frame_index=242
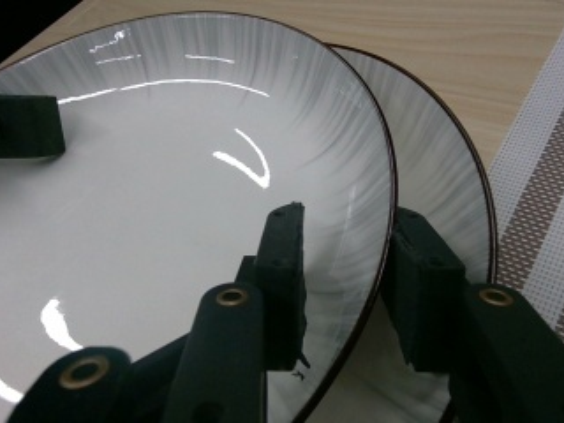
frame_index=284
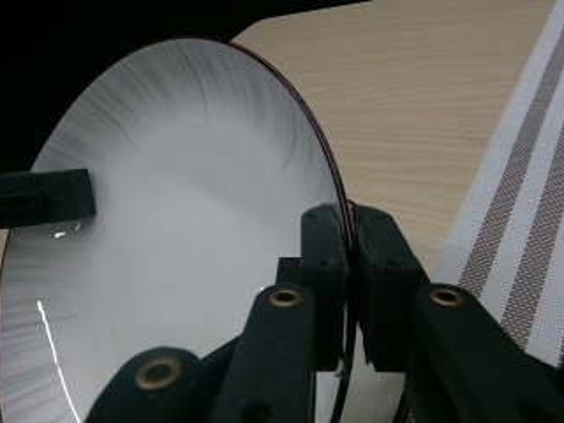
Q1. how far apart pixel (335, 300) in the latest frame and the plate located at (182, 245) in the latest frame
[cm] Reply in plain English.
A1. It comes to 11.5 cm.

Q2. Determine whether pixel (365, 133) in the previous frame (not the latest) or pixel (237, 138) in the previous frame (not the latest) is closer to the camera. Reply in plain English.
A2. pixel (365, 133) in the previous frame (not the latest)

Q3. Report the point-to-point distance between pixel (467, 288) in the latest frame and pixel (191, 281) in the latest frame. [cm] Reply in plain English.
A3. roughly 12.7 cm

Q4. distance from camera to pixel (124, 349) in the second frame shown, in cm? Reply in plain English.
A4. Estimated at 17.5 cm.

